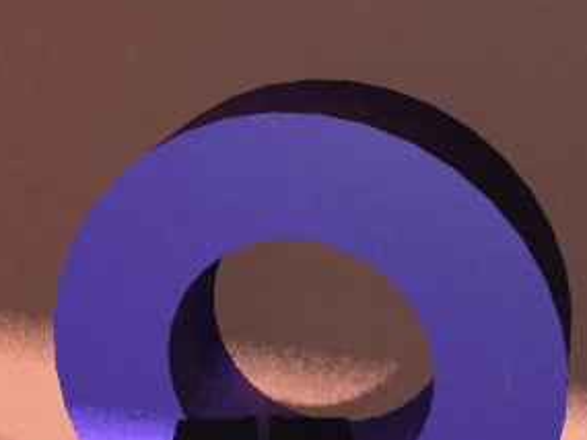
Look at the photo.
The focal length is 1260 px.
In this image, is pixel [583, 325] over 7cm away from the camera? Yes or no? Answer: yes
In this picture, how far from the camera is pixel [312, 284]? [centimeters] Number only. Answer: 16.6
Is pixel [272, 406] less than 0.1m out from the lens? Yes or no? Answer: no
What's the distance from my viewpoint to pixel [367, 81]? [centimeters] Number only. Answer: 15.6
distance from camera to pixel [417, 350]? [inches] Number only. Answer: 6.5
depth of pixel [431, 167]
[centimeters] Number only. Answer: 13.8
